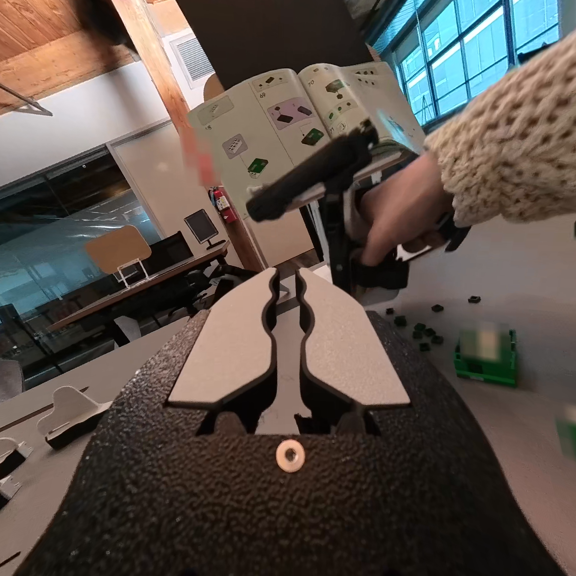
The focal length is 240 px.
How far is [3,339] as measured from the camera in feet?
11.86

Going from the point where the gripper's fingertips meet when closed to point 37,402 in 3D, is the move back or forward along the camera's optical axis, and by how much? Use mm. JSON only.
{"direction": "forward", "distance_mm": 301}

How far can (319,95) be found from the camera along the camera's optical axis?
1.239 feet

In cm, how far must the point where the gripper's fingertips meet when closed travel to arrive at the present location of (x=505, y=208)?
14.8

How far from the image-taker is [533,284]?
0.23 metres

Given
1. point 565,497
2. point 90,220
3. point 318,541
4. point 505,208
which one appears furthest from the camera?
point 90,220

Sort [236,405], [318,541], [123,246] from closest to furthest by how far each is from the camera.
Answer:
[318,541]
[236,405]
[123,246]

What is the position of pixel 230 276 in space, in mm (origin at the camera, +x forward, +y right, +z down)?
(418, -99, -20)

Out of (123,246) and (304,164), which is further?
(123,246)

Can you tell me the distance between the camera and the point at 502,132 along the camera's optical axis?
132mm

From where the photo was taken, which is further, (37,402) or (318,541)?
(37,402)

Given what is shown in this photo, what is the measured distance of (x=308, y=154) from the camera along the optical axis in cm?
35.7

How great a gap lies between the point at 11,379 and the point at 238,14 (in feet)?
10.52

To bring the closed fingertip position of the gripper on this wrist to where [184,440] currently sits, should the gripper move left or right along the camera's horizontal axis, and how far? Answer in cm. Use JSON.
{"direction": "left", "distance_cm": 2.4}

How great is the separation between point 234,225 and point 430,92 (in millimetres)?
5042

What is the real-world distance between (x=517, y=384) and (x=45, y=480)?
405 millimetres

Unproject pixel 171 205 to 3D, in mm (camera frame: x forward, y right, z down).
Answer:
(3451, -1669, -1180)

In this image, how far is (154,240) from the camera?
3.64 m

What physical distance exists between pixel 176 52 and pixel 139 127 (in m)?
1.01

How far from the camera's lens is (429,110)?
477.5 cm

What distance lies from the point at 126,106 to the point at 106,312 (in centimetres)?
293.7

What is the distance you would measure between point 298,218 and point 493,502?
4011mm

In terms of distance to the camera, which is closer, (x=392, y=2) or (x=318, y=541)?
(x=318, y=541)

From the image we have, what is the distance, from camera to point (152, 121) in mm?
3134

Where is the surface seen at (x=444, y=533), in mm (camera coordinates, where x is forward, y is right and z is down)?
(40, 26, 41)

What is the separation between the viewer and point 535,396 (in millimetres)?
146

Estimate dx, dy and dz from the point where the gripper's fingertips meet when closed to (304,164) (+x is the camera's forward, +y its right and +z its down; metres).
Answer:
(0.060, 0.014, -0.095)
